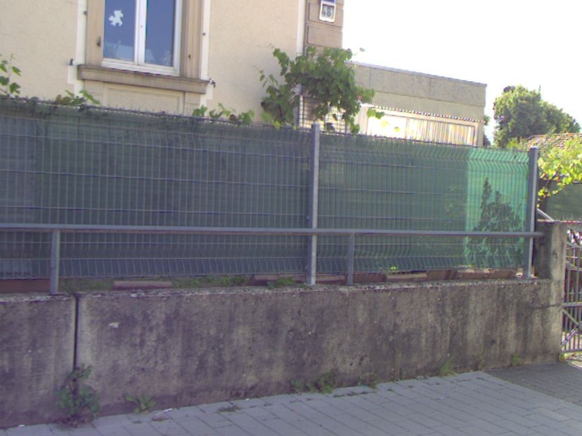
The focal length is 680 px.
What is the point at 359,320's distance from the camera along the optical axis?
5087 mm

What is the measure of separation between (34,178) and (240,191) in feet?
4.66

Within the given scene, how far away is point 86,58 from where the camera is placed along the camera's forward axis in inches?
282

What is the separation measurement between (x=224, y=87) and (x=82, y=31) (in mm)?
1802

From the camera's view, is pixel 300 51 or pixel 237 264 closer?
pixel 237 264

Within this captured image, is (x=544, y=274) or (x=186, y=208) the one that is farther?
(x=544, y=274)

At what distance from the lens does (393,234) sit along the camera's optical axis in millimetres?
5470

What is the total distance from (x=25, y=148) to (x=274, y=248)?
1.87 meters

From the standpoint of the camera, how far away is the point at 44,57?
23.0 feet

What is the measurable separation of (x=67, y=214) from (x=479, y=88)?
28.7 metres

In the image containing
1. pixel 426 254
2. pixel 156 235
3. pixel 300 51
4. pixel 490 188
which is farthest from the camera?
pixel 300 51

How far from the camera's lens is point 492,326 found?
5.93 metres

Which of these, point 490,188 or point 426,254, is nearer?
point 426,254

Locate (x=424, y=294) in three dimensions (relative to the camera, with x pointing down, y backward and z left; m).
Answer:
(0.58, -5.47, -1.04)

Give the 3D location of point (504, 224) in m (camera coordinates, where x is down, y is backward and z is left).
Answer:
(0.05, -6.05, -1.82)

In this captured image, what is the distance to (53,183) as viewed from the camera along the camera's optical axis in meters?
3.98

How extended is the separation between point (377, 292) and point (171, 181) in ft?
5.99

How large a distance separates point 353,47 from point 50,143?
5537mm

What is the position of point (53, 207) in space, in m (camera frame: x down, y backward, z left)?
(-0.06, -3.97, 1.42)

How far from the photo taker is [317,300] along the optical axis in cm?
490

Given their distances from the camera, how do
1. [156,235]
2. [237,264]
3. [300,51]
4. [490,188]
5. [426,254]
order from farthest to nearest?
[300,51], [490,188], [426,254], [237,264], [156,235]

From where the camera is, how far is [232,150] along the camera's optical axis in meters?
4.69

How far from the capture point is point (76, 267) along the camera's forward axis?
4.09m
